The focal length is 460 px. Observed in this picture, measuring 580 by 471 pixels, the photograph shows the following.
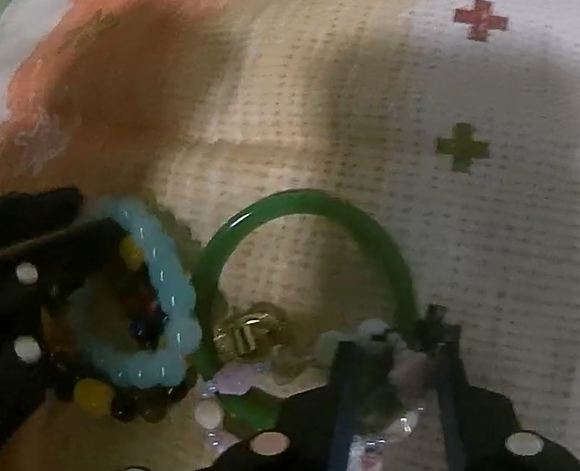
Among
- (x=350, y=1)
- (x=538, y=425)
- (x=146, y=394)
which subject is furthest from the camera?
(x=350, y=1)

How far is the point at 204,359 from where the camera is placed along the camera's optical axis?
140 mm

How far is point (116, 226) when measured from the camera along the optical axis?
0.159 metres

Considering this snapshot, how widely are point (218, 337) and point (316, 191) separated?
0.182 feet

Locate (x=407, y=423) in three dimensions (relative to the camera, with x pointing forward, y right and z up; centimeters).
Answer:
(11.3, 3.0, -5.1)

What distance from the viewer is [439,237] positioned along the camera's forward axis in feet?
0.418

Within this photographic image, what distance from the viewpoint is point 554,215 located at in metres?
0.115

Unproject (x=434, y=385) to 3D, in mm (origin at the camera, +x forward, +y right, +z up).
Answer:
(110, 36, -39)

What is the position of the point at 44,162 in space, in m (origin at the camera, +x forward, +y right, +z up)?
(0.190, -0.117, 0.034)

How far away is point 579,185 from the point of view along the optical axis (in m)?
0.114

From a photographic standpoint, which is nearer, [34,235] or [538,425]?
[538,425]

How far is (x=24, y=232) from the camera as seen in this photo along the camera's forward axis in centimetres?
14.5

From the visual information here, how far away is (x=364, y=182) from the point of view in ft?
0.459

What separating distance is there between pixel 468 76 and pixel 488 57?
0.037 feet

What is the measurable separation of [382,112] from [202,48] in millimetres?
86

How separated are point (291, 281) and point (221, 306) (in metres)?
0.025

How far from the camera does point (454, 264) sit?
0.124 m

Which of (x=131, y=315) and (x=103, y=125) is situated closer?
(x=131, y=315)

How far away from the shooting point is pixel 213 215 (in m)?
0.154

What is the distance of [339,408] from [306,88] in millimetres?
110

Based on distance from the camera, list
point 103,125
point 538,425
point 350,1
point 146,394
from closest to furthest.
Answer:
point 538,425 → point 146,394 → point 350,1 → point 103,125

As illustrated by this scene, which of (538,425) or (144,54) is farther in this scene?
(144,54)

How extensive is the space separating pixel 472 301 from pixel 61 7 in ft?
0.904
